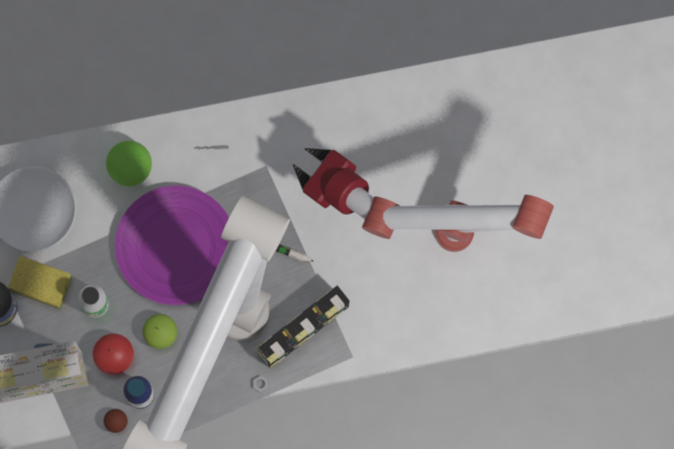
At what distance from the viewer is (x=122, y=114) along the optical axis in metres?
5.865

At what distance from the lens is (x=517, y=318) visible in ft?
16.617

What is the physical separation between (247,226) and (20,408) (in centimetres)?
75.6

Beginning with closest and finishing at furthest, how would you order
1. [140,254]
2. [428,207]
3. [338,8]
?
[428,207]
[140,254]
[338,8]

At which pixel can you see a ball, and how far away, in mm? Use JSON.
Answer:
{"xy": [115, 420], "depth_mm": 4980}

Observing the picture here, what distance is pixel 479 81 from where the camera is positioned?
5.133 meters

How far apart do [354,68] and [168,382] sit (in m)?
1.542

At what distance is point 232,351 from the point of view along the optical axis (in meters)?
5.045

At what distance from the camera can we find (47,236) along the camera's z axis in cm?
506.7

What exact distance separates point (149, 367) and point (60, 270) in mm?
234

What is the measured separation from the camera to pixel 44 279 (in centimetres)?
502.1

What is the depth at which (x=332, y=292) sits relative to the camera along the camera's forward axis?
16.312 feet

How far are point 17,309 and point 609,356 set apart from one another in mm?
1362

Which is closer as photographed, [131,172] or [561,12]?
[131,172]

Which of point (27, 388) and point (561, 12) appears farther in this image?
point (561, 12)

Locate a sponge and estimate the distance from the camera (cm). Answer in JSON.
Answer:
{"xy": [39, 282], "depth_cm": 502.0}

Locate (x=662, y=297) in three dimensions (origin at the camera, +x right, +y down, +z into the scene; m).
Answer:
(0.584, 0.130, 5.075)

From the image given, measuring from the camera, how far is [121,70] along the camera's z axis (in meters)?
5.880

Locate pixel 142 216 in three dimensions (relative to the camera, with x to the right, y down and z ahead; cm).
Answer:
(-34.8, -1.4, 507.1)
